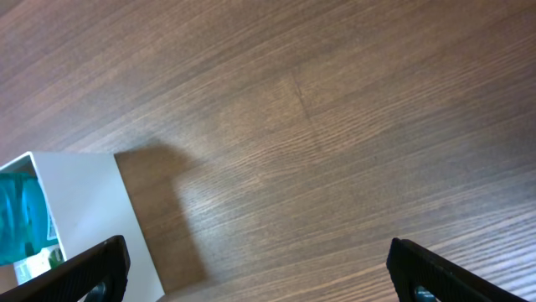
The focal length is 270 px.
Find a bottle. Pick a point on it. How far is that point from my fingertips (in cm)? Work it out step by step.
Where the fingertips would meet: at (264, 249), depth: about 9.5 cm
Bottle: at (27, 226), depth: about 23.0 cm
Ahead = object depth - fingertip depth = 23.0 - 9.5 = 13.5 cm
Right of the fingertips: about -20.3 cm
Down from the fingertips: about 3.0 cm
Straight-line distance = sqrt(ahead^2 + right^2 + down^2) = sqrt(13.5^2 + (-20.3)^2 + 3.0^2) = 24.6 cm
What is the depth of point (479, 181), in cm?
25.7
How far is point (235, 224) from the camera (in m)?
0.308
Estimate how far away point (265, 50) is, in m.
0.309
